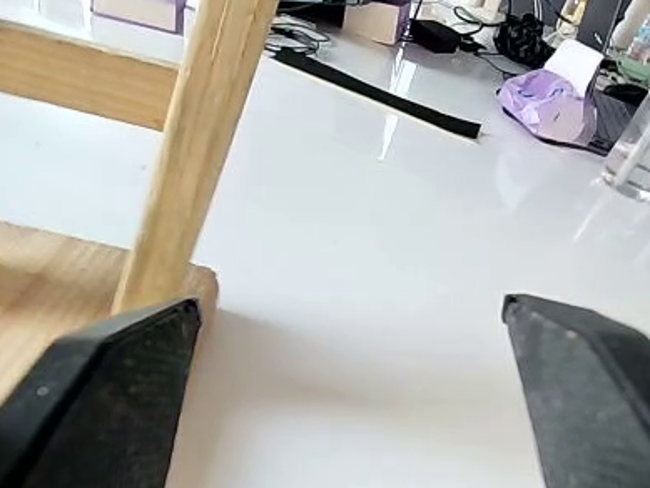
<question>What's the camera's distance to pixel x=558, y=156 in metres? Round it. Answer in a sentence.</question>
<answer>Pixel x=558, y=156 sits 0.64 metres from the camera.</answer>
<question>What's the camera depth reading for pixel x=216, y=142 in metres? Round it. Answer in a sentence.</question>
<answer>From the look of it, pixel x=216, y=142 is 0.16 metres from the camera.</answer>
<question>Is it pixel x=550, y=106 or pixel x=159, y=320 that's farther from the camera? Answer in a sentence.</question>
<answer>Of pixel x=550, y=106 and pixel x=159, y=320, the more remote from the camera is pixel x=550, y=106.</answer>
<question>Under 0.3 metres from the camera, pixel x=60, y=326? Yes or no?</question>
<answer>Yes</answer>
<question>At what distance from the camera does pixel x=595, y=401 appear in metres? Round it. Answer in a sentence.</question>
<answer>Measured from the camera, pixel x=595, y=401 is 0.06 metres away.</answer>
